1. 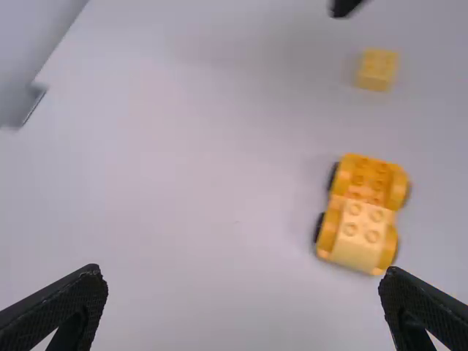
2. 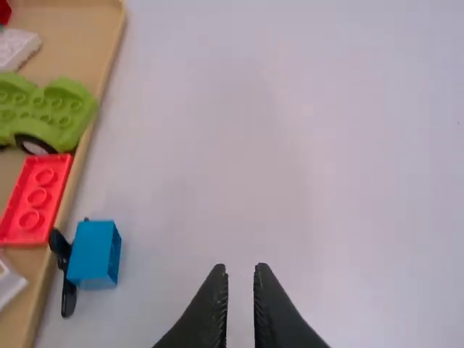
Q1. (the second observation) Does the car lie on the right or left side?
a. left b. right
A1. a.

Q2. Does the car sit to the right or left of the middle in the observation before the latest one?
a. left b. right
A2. b.

